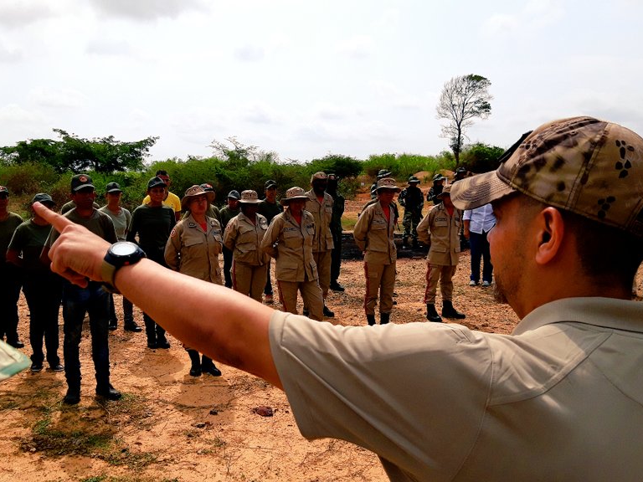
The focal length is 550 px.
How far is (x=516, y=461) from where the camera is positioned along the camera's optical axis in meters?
0.96

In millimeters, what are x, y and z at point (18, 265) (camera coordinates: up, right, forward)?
(-259, -3174, 5574)

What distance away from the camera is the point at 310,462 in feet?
14.3

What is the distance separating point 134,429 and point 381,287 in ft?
13.4

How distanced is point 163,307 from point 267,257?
5.97 metres

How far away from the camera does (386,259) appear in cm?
765

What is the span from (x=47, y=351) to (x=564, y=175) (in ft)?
20.9

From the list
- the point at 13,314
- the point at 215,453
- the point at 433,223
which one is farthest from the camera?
the point at 433,223

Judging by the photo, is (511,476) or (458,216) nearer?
(511,476)

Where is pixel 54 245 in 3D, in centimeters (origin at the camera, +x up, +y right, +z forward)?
(-1, -69, 138)

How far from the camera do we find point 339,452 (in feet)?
14.9

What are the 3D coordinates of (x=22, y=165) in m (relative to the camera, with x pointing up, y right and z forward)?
(2.95, -11.65, 20.75)

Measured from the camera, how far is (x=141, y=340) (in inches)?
290

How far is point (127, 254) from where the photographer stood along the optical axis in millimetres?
1303

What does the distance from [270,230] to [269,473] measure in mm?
3321

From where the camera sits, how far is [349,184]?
1135 inches

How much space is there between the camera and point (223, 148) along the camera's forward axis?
24132mm

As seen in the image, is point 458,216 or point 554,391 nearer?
point 554,391

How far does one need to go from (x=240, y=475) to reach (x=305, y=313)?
4.05 meters

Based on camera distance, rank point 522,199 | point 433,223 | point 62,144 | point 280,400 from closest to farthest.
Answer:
point 522,199 < point 280,400 < point 433,223 < point 62,144

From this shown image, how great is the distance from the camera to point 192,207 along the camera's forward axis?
628cm

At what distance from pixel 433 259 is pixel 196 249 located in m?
3.77
